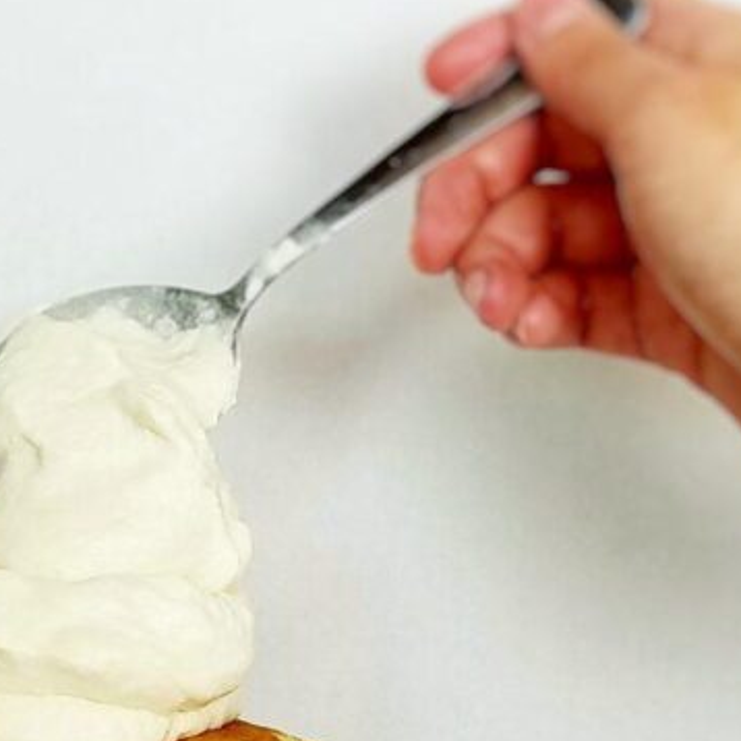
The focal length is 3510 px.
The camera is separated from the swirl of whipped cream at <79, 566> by seventy centimetres.
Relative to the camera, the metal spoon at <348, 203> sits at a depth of seventy-four centimetres.
